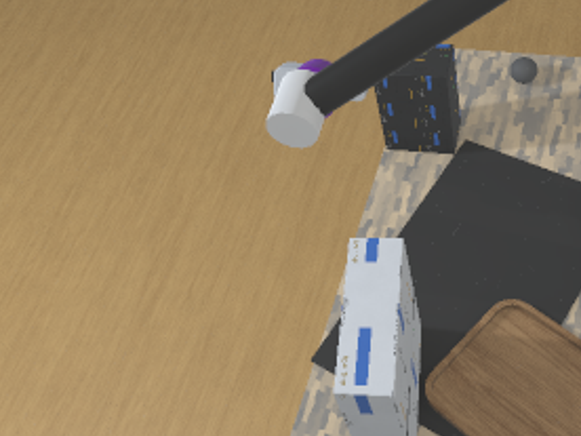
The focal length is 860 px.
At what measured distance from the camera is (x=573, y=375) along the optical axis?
1035 mm

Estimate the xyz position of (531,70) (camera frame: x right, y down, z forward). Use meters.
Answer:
(0.354, -0.218, 1.277)

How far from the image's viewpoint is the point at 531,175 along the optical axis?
3.964 ft

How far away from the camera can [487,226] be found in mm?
1177

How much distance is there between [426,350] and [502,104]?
41.6 cm

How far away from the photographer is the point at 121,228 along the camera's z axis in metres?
2.485

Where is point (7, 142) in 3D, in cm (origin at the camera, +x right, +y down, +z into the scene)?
(-93.6, -25.0, 279.8)

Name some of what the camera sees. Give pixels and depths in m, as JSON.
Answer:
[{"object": "box", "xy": [379, 354], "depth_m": 0.875}]

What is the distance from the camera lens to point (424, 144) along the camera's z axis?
1.256 meters

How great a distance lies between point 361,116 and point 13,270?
1.107 meters

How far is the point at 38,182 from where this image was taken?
8.732 ft

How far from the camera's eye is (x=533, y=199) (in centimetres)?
118.6

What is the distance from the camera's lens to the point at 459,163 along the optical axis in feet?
4.087
